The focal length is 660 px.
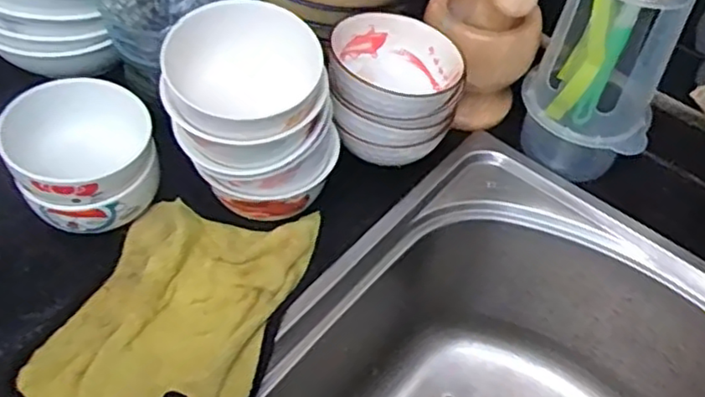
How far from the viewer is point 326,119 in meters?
0.481

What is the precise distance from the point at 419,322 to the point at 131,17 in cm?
37.7

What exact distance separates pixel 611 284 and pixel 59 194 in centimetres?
46.4

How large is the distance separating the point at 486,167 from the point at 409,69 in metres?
0.113

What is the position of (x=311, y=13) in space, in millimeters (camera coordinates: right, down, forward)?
(-35, -160, 580)

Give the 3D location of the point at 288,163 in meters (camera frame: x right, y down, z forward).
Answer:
(-0.046, -0.025, 0.483)

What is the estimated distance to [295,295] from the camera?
502mm

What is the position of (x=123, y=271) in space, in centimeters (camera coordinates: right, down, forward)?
(-17.3, 5.6, 50.8)

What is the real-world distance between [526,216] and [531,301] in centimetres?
9.8

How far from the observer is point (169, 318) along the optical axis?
0.487 m

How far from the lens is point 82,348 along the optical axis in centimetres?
46.5

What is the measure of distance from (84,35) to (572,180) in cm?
45.6

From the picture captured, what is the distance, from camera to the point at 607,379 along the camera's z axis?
0.679m

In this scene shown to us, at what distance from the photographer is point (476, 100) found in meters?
0.636

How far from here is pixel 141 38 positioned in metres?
0.536

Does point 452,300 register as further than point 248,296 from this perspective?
Yes

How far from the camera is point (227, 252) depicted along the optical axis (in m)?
0.520

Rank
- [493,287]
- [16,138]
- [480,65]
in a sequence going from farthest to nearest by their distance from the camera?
[493,287] → [480,65] → [16,138]

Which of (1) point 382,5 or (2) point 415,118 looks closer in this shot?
(2) point 415,118

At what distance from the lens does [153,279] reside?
0.504 meters

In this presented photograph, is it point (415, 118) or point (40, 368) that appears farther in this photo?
point (415, 118)

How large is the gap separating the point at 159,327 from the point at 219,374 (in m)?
0.068

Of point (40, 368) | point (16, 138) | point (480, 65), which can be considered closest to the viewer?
point (40, 368)
